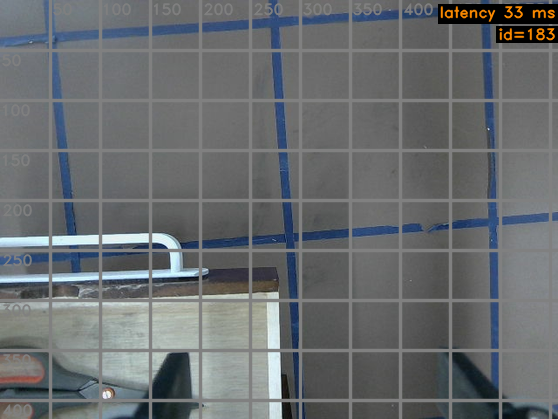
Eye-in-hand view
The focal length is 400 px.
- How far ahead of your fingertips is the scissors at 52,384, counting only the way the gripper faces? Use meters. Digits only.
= 0.169
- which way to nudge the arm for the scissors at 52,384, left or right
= left
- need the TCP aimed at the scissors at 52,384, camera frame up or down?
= down
